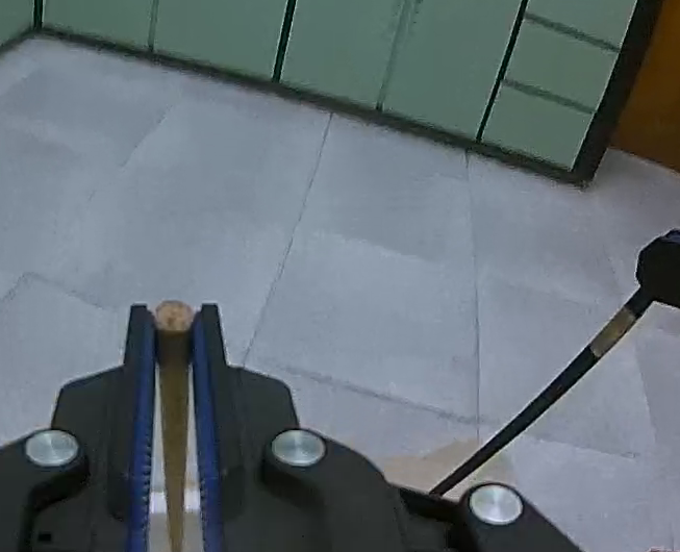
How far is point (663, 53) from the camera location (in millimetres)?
2403

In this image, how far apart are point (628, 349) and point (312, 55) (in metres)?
1.362

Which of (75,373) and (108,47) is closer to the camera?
(75,373)

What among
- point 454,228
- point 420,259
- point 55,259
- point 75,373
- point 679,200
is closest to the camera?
point 75,373

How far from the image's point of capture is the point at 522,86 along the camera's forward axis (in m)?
2.046

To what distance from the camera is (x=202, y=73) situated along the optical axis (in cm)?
217.6

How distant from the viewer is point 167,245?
56.40 inches

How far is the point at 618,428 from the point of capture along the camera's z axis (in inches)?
54.44

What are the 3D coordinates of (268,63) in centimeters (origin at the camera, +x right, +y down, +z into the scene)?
(-23.2, -72.3, 209.9)

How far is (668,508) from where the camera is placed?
4.036ft

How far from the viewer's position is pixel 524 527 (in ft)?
0.241

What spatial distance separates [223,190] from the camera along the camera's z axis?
1666 millimetres

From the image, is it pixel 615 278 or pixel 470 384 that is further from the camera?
pixel 615 278

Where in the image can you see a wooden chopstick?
(170,406)

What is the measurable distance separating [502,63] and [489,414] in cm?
120.2

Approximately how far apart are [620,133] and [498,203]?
1.068m

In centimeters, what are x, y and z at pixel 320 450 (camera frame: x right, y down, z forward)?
(-0.2, 2.3, 8.4)

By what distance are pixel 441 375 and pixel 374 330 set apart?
0.180 m
